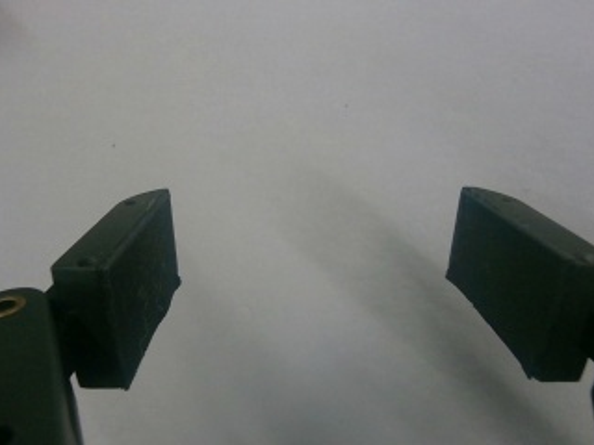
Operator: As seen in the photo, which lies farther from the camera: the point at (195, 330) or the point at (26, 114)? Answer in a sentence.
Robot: Of the point at (195, 330) and the point at (26, 114), the camera is farther from the point at (26, 114).
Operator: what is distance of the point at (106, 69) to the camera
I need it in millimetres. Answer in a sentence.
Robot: In this image, the depth of the point at (106, 69) is roughly 211 mm.
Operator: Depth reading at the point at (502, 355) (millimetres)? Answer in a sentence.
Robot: The z-distance from the camera to the point at (502, 355) is 113 mm.
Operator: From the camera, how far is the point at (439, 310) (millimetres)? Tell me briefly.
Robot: The scene depth at the point at (439, 310) is 121 mm.
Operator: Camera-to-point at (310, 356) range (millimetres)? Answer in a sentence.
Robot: Seen from the camera, the point at (310, 356) lies at a depth of 127 mm.
